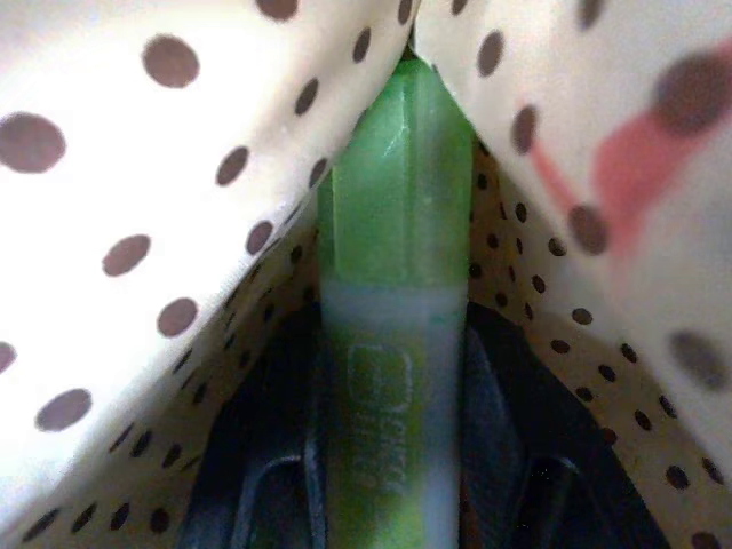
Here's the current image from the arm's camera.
Of the surface at (38, 458) and the surface at (395, 420), which is a longer way from the camera? The surface at (395, 420)
If I'm looking through this camera, how far away is the green marker at pixel (394, 230), in inches? 2.9 inches
Please report the distance between the lens and the surface at (366, 479). Use inches. 3.3 inches
